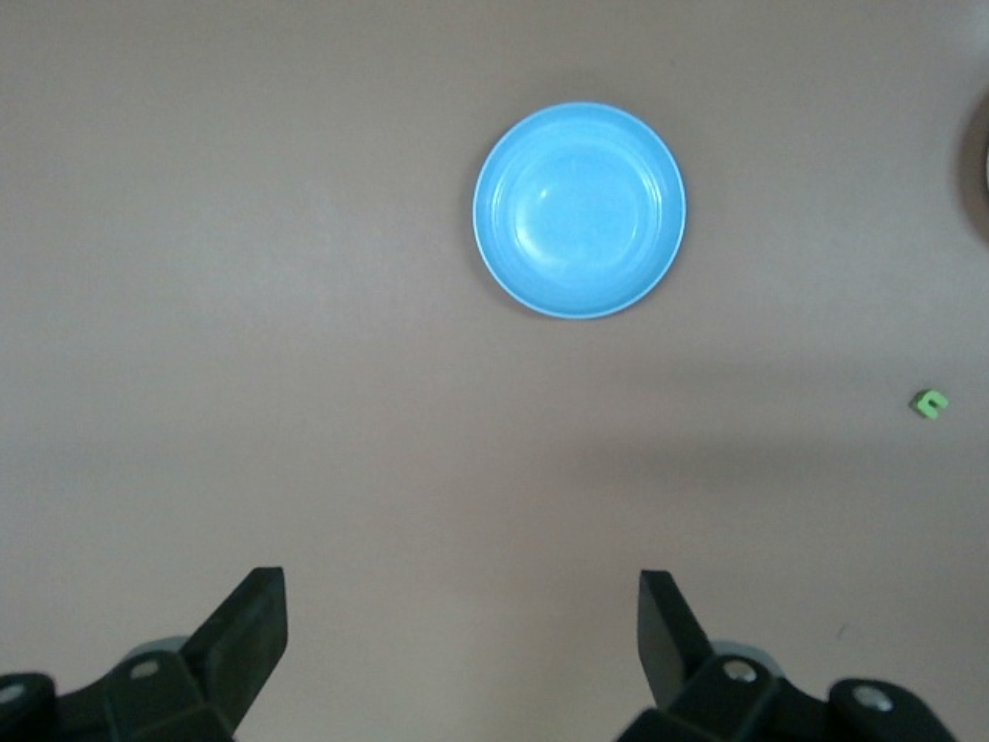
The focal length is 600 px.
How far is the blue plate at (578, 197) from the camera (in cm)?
55.5
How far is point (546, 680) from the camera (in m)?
0.642
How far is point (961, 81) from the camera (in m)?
0.562
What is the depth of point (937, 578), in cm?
61.5
